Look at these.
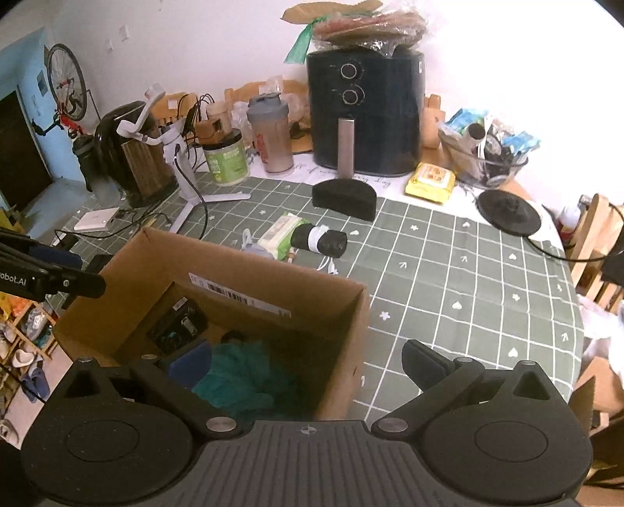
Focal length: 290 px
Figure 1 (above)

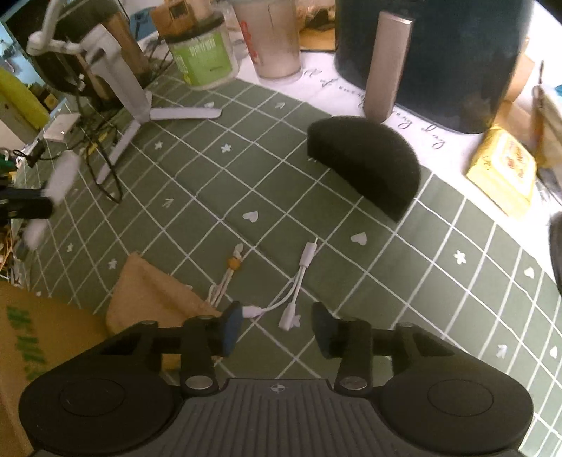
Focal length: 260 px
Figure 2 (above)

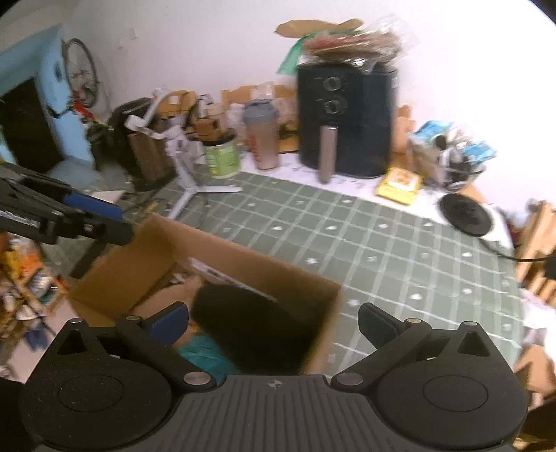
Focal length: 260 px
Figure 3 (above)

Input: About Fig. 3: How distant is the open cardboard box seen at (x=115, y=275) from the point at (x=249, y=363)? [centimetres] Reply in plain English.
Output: Straight line: 19.7 centimeters.
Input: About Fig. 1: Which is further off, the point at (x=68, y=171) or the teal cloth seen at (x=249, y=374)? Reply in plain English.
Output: That's the point at (x=68, y=171).
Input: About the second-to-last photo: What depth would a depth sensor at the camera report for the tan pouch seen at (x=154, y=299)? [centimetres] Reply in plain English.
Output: 22.7 centimeters from the camera.
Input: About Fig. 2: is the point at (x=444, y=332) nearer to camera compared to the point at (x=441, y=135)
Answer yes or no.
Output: Yes.
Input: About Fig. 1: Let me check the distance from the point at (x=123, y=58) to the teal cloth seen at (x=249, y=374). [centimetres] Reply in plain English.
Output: It comes to 183.2 centimeters.
